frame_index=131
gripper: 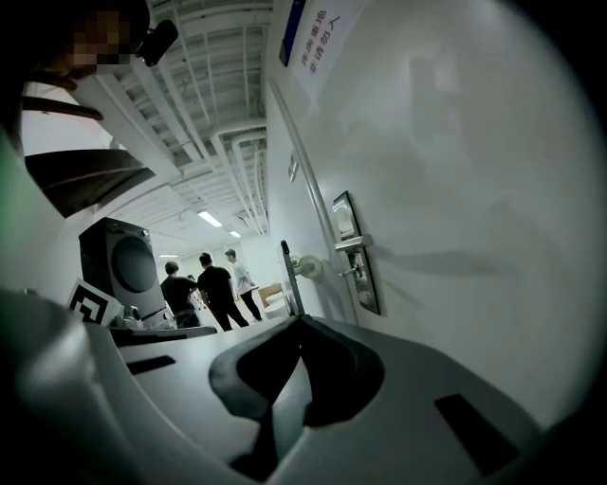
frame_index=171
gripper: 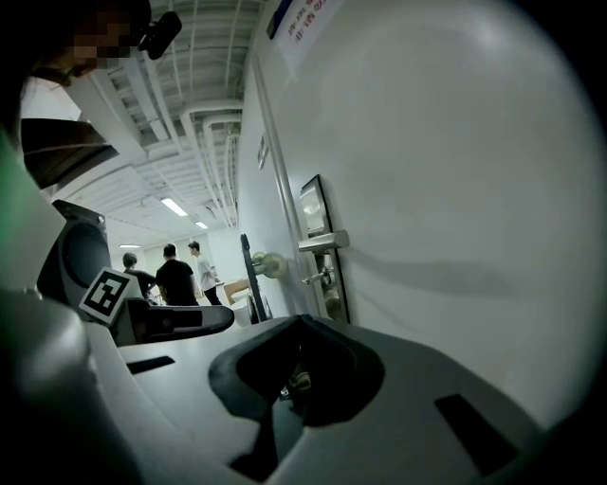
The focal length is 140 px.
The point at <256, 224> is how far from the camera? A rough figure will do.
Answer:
1.22 m
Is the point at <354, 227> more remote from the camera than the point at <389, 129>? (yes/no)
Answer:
yes
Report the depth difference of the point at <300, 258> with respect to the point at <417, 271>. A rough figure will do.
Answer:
0.31 m
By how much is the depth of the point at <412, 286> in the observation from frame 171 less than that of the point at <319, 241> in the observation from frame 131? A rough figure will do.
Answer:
0.53 m
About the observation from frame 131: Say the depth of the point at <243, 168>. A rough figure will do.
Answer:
1.59 m
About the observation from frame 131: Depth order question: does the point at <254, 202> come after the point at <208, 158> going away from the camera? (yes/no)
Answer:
yes
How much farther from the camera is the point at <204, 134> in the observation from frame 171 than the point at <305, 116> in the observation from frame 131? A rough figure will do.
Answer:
0.64 m
